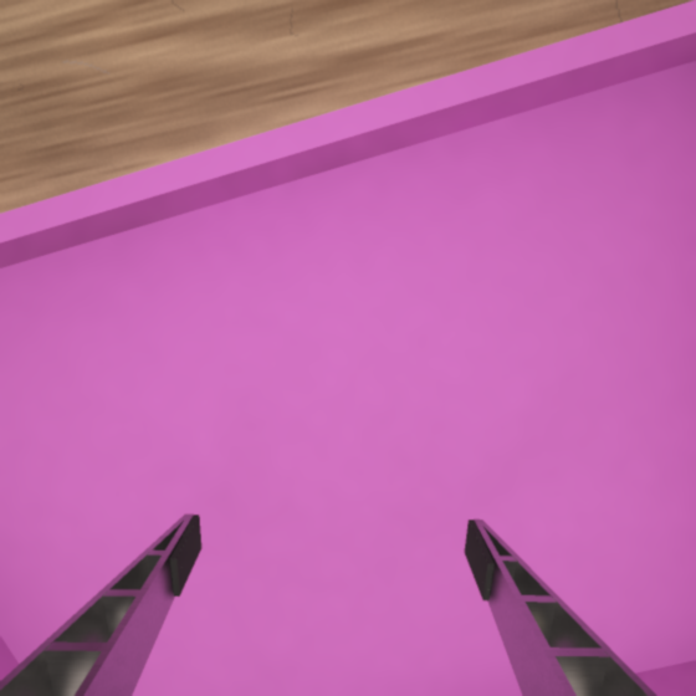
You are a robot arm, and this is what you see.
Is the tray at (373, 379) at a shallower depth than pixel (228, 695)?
yes
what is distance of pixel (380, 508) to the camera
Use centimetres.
Looking through the camera, pixel (380, 508) is about 16 centimetres away.
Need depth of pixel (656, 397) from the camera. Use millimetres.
From where the picture was taken, pixel (656, 397) is about 147 millimetres away.
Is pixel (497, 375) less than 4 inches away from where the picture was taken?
no
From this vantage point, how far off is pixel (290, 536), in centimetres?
In this image, the depth of pixel (290, 536) is roughly 16 centimetres.
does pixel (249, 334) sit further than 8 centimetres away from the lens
yes
